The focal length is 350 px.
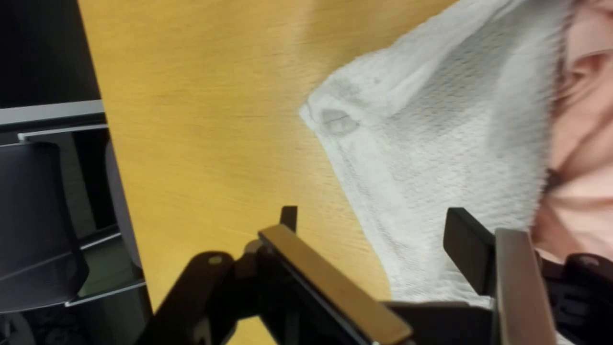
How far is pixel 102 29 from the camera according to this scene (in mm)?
506

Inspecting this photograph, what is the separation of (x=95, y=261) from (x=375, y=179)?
4.409ft

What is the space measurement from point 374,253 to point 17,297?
1.213 meters

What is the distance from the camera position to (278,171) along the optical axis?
1.172ft

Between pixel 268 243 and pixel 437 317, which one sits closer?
pixel 437 317

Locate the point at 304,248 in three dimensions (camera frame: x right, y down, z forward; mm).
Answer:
(-1, 23, 110)

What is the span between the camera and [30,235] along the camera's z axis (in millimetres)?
1062

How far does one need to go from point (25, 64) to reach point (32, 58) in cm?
5.4

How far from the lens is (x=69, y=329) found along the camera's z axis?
274.7 cm

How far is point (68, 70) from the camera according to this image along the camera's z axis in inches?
94.02

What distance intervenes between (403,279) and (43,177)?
3.895ft

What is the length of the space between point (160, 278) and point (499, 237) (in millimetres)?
620

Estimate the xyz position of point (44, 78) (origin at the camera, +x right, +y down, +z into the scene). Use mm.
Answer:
(-1735, -633, 2321)

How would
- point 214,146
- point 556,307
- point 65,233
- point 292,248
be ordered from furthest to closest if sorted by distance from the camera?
point 65,233 → point 214,146 → point 292,248 → point 556,307

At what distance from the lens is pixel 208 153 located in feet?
1.403

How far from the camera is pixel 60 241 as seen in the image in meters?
1.101

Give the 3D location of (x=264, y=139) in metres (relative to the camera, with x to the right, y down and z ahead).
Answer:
(-0.044, -0.035, 0.357)

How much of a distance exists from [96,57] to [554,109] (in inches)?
23.56

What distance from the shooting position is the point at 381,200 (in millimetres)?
287

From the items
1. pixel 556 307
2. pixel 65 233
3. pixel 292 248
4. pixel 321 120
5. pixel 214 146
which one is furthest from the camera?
pixel 65 233

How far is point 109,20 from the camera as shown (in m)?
0.487

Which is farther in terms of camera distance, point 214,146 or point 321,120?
point 214,146

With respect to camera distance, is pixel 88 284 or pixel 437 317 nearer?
pixel 437 317
